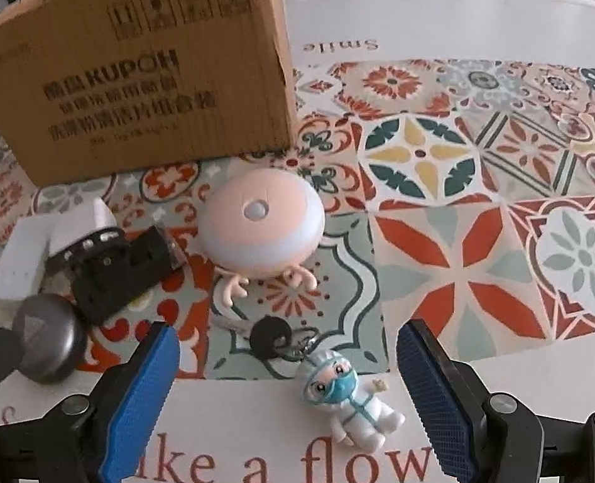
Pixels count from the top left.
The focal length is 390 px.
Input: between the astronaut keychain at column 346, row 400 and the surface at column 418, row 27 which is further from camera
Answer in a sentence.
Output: Between the surface at column 418, row 27 and the astronaut keychain at column 346, row 400, the one that lies farther from the camera is the surface at column 418, row 27.
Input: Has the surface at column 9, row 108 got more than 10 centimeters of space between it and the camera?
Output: Yes
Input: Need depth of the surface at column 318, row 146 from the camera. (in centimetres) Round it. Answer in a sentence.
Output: From the viewpoint of this photo, the surface at column 318, row 146 is 27 centimeters away.
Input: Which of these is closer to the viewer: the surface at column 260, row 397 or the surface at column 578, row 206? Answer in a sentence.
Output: Comparing the surface at column 260, row 397 and the surface at column 578, row 206, the smaller distance from the camera belongs to the surface at column 260, row 397.
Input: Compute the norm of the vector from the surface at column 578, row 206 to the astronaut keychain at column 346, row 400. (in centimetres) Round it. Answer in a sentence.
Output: Going straight from the surface at column 578, row 206 to the astronaut keychain at column 346, row 400 covers 20 centimeters.
